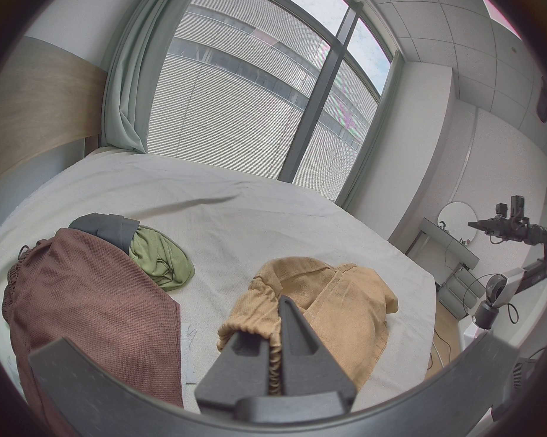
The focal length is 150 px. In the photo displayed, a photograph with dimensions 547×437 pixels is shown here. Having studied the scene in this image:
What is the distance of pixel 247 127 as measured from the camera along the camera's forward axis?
3.704 feet

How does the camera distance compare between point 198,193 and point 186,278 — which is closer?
point 186,278

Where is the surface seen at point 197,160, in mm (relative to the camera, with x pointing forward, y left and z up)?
(1051, 581, 449)

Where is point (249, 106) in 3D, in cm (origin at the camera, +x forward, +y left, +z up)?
(103.9, 19.1, 88.7)

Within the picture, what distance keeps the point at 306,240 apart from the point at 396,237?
206.3 cm

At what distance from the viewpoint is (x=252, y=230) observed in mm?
467

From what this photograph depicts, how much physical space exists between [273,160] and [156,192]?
1179 millimetres

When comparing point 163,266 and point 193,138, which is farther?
point 193,138

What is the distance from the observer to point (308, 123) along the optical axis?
1.31 metres

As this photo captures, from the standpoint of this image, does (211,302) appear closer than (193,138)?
Yes

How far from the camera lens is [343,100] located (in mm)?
1340

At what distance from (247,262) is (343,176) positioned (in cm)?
201.3

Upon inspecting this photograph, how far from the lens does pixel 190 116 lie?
2.824 ft

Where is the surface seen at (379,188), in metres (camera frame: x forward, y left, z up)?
(1.753, -1.405, 0.396)

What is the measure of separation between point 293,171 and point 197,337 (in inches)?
59.12

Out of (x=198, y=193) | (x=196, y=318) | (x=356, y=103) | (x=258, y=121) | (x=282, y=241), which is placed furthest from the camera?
(x=356, y=103)

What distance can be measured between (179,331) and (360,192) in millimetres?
2295

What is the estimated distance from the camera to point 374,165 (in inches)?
70.53

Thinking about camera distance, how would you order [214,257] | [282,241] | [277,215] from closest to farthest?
[214,257]
[282,241]
[277,215]

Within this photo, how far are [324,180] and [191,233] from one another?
1752 mm

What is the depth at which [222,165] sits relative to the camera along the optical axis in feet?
3.89

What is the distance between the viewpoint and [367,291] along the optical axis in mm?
228

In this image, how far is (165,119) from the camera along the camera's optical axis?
2.537 ft
